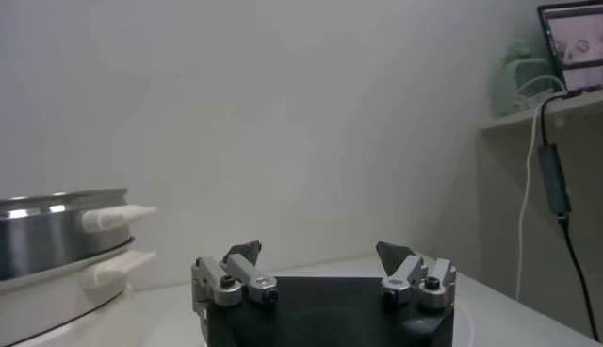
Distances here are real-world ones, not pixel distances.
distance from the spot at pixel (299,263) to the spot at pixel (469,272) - 45.0cm
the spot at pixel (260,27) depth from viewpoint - 71.8cm
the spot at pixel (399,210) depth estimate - 77.0cm
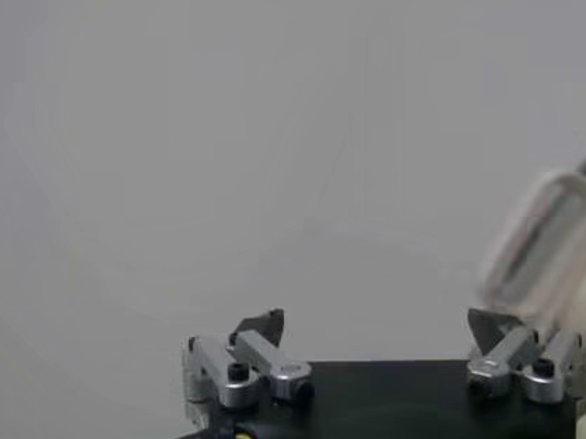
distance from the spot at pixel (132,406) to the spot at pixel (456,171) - 49.0cm
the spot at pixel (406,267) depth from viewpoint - 54.9cm
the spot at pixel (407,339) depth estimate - 55.2cm
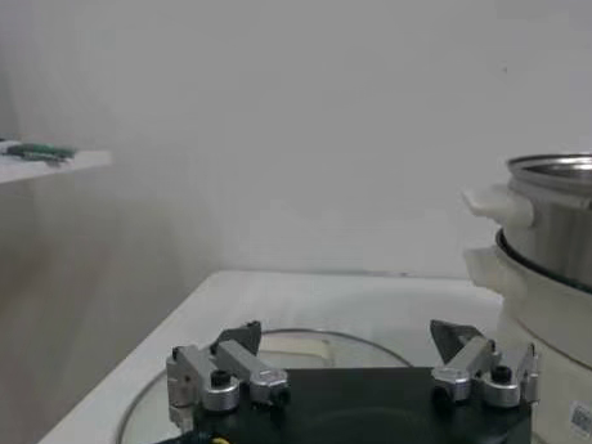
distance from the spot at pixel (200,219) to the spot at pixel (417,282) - 37.7cm
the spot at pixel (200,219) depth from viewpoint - 73.2cm
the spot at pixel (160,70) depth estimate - 67.5cm
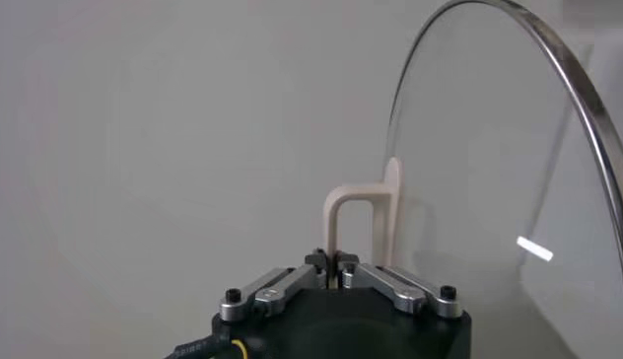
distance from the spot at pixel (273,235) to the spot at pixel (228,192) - 11.2cm
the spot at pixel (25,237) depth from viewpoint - 63.7cm
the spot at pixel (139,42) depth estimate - 49.8cm
